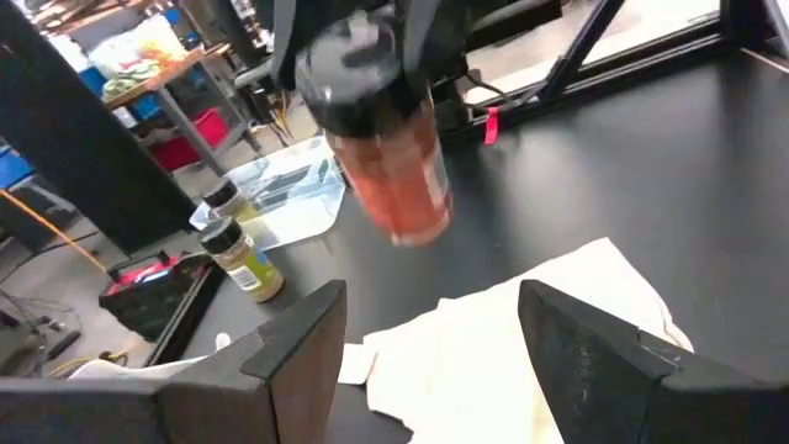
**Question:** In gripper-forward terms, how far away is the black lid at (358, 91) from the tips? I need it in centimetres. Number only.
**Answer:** 3.6

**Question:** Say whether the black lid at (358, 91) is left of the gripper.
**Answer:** yes

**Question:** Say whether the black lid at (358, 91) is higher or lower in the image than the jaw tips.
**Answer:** higher

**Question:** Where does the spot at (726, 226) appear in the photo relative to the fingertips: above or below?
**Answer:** above

